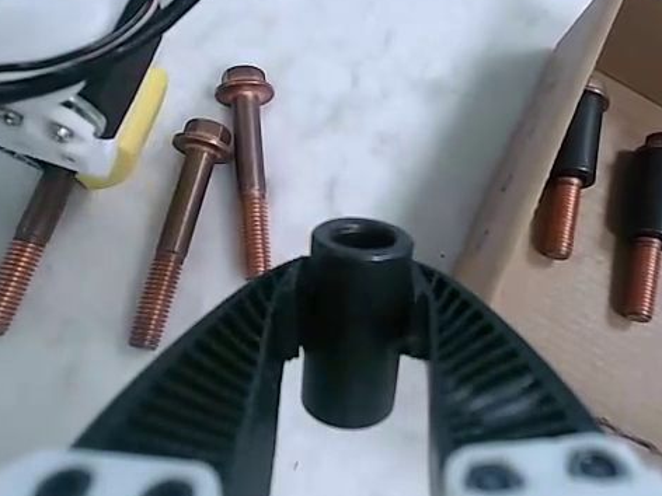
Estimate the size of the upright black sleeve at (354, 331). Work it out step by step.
Physical size ≈ 4.2 cm
Opposite edges: (351, 428), (358, 219)
Apparent size = √((358 - 351)² + (428 - 219)²) = 209 px
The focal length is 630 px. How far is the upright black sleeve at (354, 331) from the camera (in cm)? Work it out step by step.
Depth = focal length × physical size / apparent size = 630 × 4.2 / 209 = 12.7 cm
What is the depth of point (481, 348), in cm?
10.1
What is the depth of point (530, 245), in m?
0.238
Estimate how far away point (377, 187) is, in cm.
23.4
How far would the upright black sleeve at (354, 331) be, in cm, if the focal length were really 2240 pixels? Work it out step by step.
Depth = focal length × physical size / apparent size = 2240 × 4.2 / 209 = 45.0 cm
